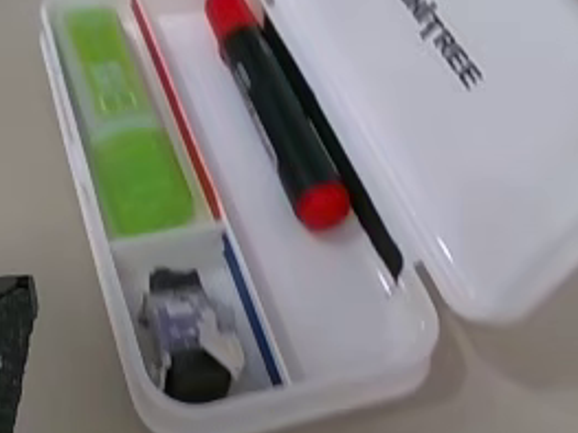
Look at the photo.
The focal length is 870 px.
viewer distance to point (x=286, y=27) - 0.341 meters.
camera depth of point (x=528, y=139) - 0.245 meters.
spatial distance point (x=143, y=311) to point (x=528, y=139) - 0.122 meters.
straight-line distance point (x=286, y=27) to point (x=359, y=209) - 0.093 meters.
lens-to-point (x=284, y=9) distance - 0.349 meters.
camera depth of point (x=528, y=71) - 0.247 meters.
est. distance point (x=528, y=71) to point (x=240, y=420) - 0.126 meters.
